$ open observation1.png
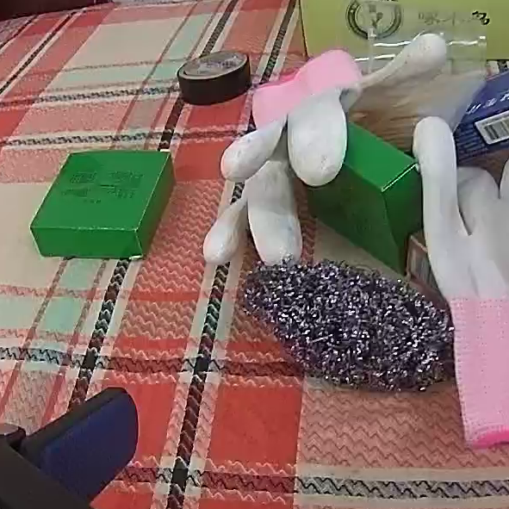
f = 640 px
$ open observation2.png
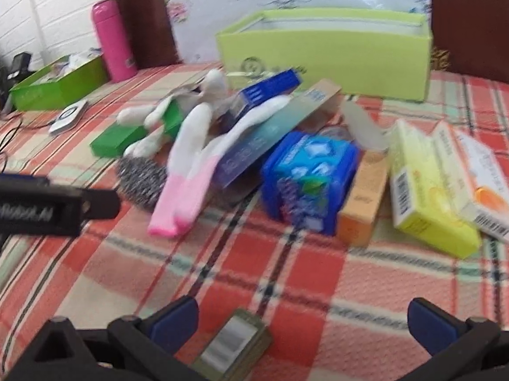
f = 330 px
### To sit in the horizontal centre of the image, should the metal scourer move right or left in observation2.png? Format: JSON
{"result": "right"}

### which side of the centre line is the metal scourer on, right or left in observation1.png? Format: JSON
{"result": "right"}

